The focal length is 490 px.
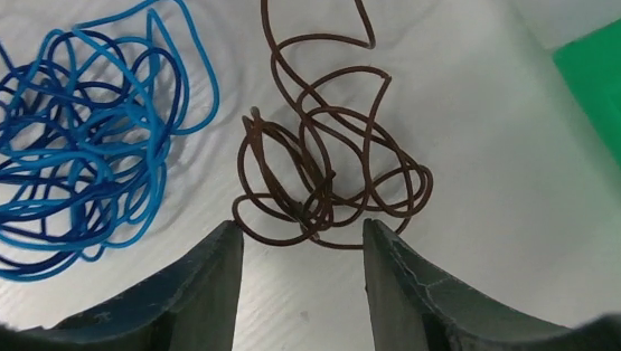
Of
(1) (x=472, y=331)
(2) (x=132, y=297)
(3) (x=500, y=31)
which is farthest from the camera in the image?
(3) (x=500, y=31)

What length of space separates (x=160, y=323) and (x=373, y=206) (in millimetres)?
108

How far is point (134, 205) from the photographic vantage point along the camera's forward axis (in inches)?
6.35

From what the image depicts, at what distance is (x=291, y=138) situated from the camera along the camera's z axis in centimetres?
16.6

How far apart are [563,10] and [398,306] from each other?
3.53 inches

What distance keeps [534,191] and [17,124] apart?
0.589 feet

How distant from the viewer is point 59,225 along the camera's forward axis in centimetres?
17.3

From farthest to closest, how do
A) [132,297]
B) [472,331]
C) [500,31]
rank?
[500,31] > [132,297] > [472,331]

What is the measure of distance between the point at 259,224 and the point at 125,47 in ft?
0.248

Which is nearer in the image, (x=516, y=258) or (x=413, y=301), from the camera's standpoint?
(x=413, y=301)

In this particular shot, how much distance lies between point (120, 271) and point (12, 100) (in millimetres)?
70

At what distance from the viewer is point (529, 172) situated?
0.165 metres

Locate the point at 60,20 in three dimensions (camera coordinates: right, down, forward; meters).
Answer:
(-0.084, -0.052, 0.162)

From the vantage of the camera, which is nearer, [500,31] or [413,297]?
[413,297]

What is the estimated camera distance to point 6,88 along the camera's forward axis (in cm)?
16.2

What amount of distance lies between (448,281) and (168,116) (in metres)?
0.111

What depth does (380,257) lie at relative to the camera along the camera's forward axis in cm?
10.9

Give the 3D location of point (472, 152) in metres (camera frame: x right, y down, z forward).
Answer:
(0.055, -0.008, 0.165)

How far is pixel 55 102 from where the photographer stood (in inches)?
6.37

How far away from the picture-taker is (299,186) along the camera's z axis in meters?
0.169

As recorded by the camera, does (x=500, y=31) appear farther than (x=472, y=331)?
Yes

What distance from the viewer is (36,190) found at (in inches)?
6.60

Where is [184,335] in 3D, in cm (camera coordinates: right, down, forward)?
(-2.0, 2.5, 7.4)
